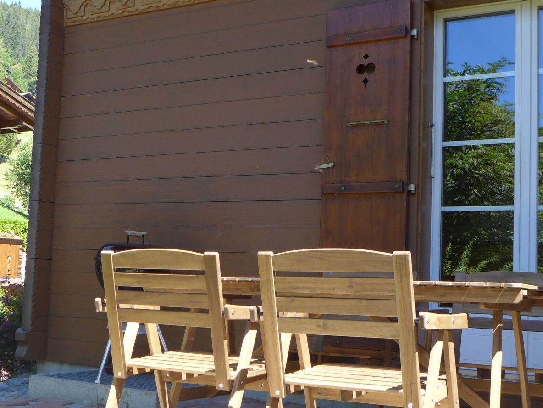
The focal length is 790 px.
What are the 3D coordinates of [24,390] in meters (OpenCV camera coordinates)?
(-1.79, 1.35, 5.59)

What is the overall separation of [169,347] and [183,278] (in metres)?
2.52

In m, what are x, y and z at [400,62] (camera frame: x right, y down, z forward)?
(0.73, -0.81, 4.55)

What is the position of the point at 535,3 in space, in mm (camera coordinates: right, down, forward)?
(1471, -1115, 4519)

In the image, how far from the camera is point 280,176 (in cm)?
492

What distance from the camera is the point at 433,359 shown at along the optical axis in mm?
2569

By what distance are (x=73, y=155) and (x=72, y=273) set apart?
2.89ft

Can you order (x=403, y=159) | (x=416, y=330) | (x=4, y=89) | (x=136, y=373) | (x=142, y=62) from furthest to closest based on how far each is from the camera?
(x=4, y=89)
(x=142, y=62)
(x=403, y=159)
(x=136, y=373)
(x=416, y=330)

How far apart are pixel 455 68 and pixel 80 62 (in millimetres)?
2796

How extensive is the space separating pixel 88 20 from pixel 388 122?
2.59 metres

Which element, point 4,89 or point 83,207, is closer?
point 83,207

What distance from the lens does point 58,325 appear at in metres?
5.72

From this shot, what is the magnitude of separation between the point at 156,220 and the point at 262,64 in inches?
50.3

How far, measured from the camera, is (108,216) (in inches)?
220

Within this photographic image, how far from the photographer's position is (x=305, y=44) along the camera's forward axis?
4.95 meters

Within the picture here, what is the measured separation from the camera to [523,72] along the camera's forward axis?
452 cm

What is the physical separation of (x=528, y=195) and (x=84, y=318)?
313 cm

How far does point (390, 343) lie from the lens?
4030 millimetres

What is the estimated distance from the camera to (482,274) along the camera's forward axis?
3.69 m

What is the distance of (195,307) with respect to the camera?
2.96 m

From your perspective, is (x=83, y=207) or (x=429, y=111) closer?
(x=429, y=111)

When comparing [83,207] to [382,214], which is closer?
[382,214]

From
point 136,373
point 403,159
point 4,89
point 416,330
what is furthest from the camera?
point 4,89
